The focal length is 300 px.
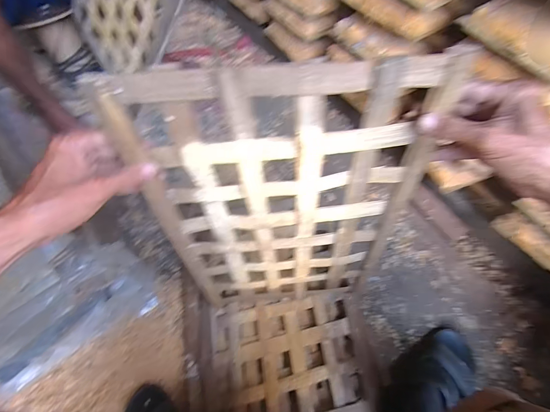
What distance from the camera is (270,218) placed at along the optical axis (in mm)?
427

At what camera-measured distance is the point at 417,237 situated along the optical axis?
30.14 inches

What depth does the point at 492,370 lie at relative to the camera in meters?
0.64

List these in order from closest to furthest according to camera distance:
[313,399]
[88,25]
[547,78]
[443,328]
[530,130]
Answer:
1. [530,130]
2. [547,78]
3. [313,399]
4. [443,328]
5. [88,25]

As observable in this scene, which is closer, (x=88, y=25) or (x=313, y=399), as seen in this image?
(x=313, y=399)

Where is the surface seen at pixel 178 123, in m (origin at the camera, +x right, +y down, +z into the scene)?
(-0.096, -0.081, 0.296)

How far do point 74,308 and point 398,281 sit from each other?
69.2 centimetres

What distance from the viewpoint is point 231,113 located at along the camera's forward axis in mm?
293

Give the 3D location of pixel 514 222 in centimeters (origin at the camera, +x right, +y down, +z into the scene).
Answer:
(51.9, 3.6, 64.7)

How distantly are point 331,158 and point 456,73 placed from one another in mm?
139

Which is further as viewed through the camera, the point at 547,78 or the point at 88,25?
the point at 88,25

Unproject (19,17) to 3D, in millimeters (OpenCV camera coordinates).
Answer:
(-701, -517, 820)

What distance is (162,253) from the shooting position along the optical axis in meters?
0.78

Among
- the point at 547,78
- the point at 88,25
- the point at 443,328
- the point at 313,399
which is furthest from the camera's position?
the point at 88,25

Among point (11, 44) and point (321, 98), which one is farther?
point (11, 44)

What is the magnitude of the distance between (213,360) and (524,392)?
63.3 cm

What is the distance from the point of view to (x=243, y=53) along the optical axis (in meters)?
1.14

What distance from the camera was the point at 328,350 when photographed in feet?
2.10

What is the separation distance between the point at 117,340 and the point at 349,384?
510mm

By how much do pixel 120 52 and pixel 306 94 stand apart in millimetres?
661

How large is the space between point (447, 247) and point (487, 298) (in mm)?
146

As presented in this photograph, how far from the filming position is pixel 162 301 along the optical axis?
70.0 cm

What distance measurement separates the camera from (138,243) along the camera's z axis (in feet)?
2.50
